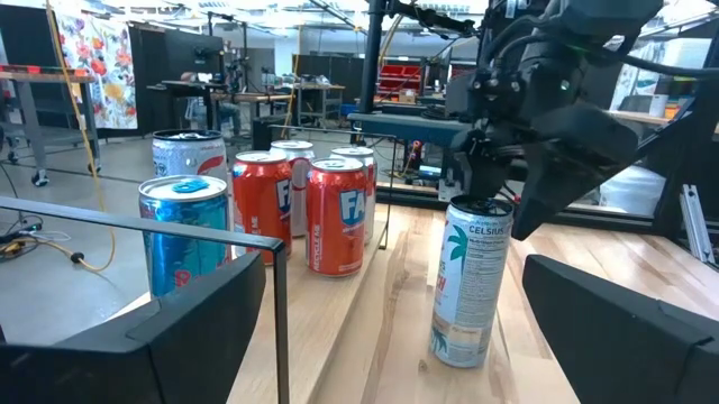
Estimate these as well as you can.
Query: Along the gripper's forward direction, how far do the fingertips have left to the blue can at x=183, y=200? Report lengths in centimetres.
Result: The axial distance from the jaws to the blue can at x=183, y=200 is 10.9 centimetres.
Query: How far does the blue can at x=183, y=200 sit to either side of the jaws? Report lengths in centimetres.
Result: Taken left-right from the claw, the blue can at x=183, y=200 is located 11.8 centimetres to the left.
